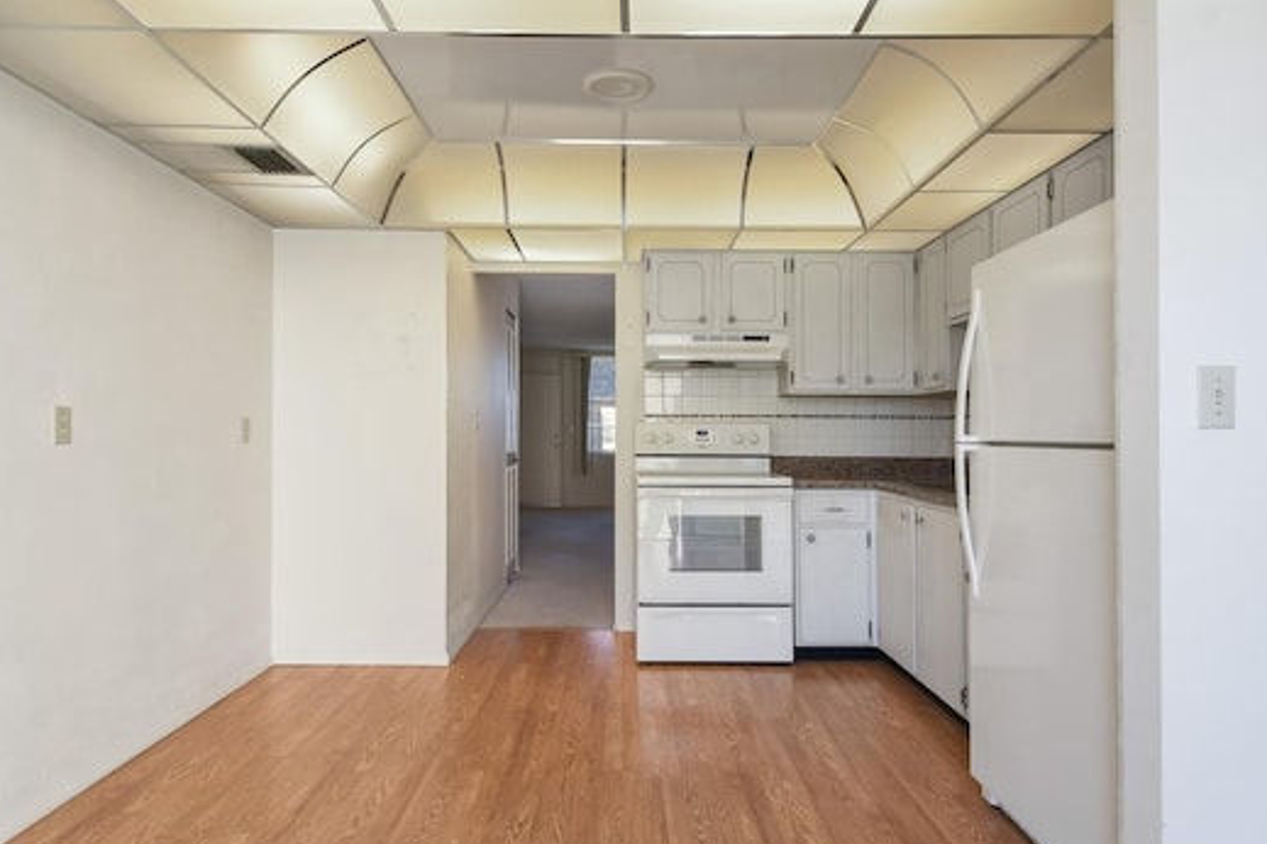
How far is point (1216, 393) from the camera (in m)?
1.470
